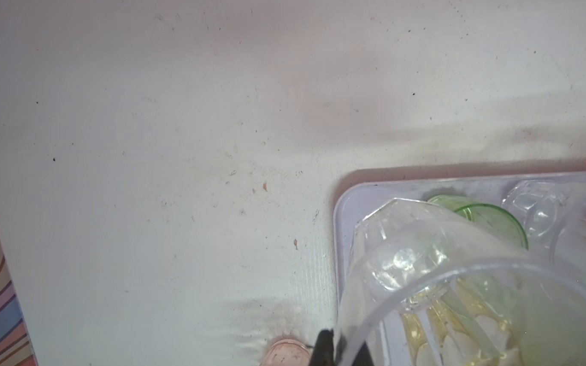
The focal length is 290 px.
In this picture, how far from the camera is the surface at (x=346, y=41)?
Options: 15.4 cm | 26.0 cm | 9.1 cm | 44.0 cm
26.0 cm
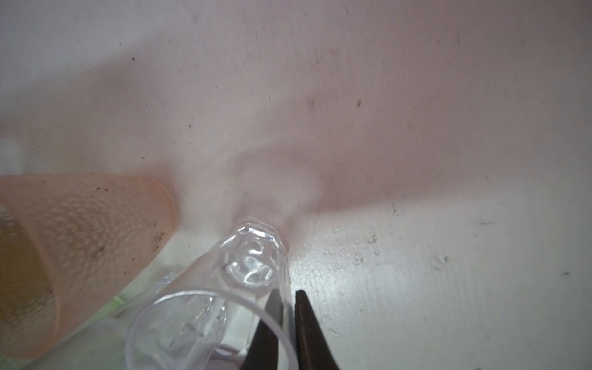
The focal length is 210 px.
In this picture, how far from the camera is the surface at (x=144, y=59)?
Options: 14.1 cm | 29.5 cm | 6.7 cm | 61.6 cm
14.1 cm
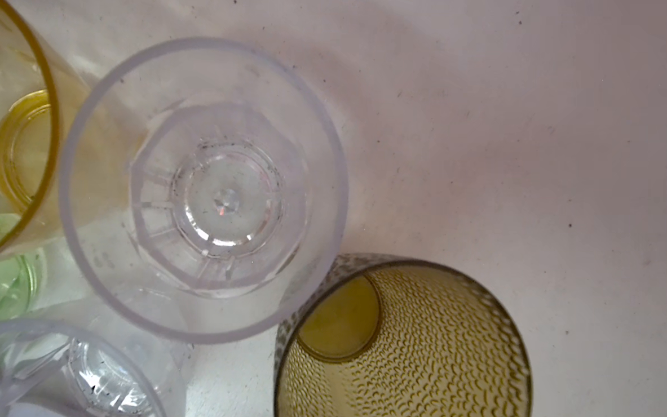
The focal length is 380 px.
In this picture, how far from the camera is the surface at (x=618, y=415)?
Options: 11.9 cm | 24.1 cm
24.1 cm
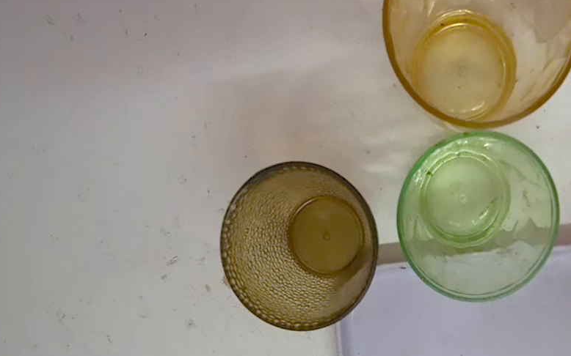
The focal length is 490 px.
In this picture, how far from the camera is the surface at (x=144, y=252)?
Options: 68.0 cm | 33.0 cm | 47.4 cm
33.0 cm
